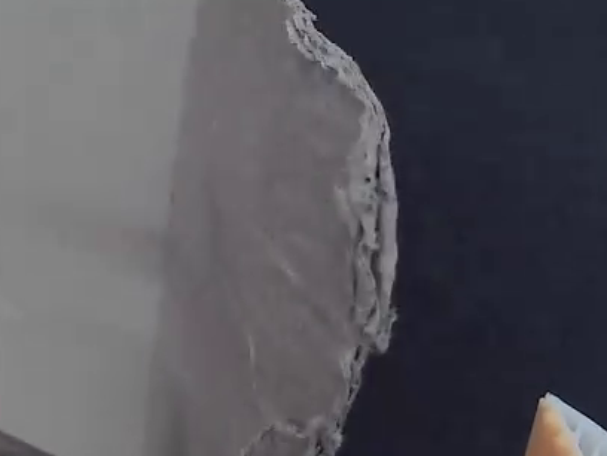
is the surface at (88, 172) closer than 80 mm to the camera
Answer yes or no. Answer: no
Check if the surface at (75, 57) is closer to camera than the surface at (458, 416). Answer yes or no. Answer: yes
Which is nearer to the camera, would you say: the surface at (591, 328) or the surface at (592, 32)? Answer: the surface at (591, 328)
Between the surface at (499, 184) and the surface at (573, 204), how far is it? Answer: 30 mm
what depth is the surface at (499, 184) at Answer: 299 mm
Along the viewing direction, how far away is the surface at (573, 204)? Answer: 290 mm
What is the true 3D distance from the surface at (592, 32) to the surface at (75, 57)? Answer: 243 mm
